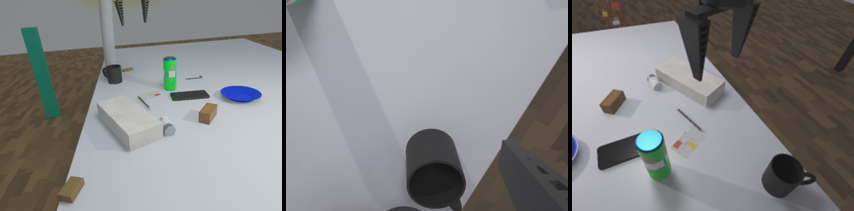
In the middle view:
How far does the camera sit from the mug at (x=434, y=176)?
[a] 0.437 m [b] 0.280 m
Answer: [a] 0.437 m
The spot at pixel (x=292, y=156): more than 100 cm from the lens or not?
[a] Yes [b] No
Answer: [b] No
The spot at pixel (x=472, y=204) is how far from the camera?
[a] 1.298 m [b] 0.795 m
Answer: [a] 1.298 m
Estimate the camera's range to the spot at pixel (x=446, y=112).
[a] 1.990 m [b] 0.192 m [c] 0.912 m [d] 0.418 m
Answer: [d] 0.418 m
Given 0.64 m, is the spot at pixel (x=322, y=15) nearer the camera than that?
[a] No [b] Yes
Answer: [b] Yes
